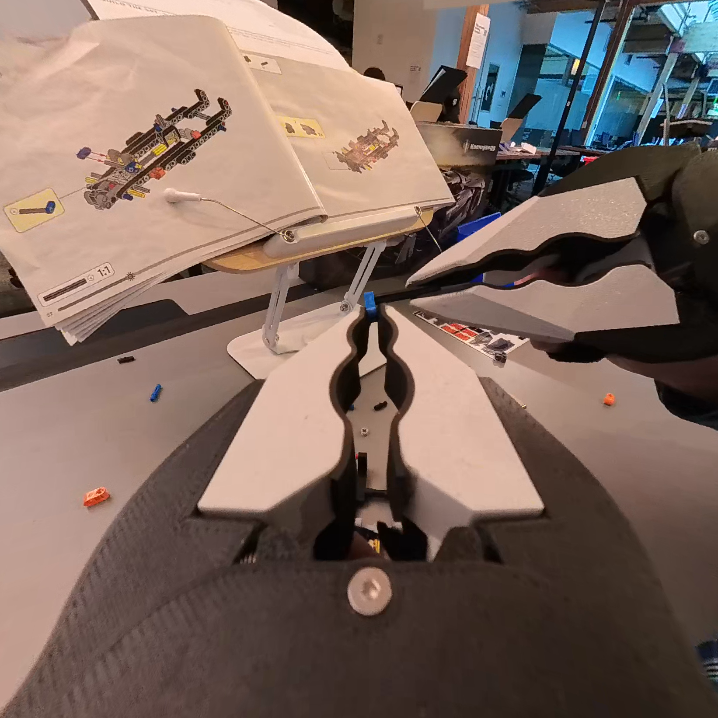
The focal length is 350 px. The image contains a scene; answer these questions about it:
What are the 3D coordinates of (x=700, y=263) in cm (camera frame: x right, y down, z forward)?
(13.2, -3.7, 12.9)

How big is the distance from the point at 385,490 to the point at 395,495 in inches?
9.31

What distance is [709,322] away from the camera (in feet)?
0.425

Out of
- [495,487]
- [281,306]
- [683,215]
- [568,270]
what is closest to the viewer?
[495,487]

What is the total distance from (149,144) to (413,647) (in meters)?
0.344

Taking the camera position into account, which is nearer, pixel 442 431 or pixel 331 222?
pixel 442 431

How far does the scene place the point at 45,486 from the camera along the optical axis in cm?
30.0

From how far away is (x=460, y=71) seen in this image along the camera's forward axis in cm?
224.3

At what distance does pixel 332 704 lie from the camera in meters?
0.041

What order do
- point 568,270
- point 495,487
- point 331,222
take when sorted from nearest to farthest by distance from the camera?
point 495,487 → point 568,270 → point 331,222

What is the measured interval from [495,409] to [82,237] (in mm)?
310

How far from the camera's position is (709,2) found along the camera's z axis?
14.881 feet

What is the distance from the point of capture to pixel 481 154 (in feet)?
2.087

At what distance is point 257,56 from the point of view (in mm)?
350

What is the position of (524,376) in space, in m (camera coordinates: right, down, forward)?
(0.217, 0.022, 0.454)

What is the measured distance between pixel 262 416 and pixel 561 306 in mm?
116

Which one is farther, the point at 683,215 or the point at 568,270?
the point at 568,270

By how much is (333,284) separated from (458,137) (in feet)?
1.093

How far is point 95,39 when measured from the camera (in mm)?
264

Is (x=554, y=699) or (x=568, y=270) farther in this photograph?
(x=568, y=270)

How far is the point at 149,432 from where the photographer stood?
35.0cm

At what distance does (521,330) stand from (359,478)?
217 mm

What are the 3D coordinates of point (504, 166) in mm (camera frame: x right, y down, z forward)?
(1450, -1908, 3360)
